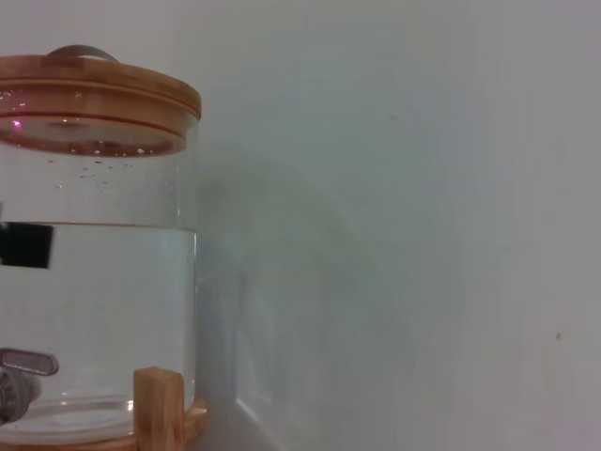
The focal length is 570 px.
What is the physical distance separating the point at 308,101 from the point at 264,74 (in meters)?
0.051

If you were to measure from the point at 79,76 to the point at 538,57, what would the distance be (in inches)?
11.39

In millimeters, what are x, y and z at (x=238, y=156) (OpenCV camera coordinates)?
(-59, -62, 486)

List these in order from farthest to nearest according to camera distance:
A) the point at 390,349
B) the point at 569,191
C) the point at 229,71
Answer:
the point at 229,71
the point at 390,349
the point at 569,191

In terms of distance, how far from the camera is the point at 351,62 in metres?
0.441

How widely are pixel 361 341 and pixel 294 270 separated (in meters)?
0.078

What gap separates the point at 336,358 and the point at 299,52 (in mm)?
246

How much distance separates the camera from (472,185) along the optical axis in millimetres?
394

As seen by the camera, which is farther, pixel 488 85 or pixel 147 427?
pixel 488 85

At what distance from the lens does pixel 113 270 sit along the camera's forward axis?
0.347 m

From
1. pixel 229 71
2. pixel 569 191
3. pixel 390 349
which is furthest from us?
pixel 229 71

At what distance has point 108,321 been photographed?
34.4 centimetres

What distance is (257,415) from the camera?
46.9cm

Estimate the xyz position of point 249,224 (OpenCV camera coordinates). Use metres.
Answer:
(-0.049, -0.004, 0.478)

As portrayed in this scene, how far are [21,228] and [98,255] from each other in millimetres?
45

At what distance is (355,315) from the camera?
43.1 cm

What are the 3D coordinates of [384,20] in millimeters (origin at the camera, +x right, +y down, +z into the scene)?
(58, -157, 432)

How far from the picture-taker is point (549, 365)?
369 mm

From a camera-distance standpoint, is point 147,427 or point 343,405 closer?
point 147,427

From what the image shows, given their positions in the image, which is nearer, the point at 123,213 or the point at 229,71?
the point at 123,213

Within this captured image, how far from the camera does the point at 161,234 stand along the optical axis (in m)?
0.368

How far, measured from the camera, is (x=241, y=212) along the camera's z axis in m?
0.482

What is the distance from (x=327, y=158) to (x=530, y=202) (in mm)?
153
